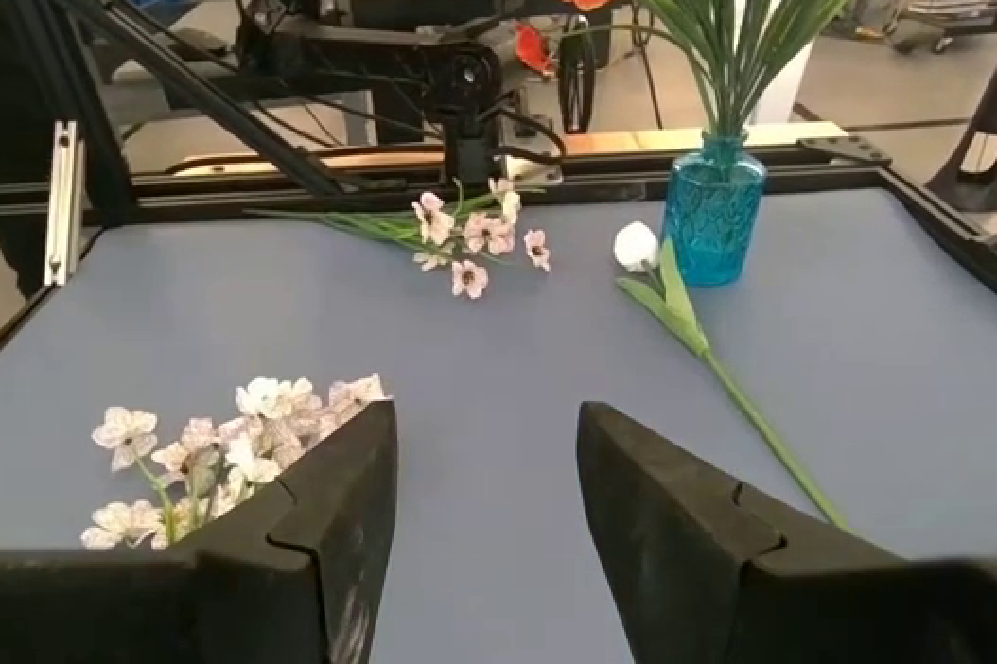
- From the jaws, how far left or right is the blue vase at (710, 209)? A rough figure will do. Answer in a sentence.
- In the left-right direction, the blue vase at (710, 209) is displaced from the claw by 7 in to the right.
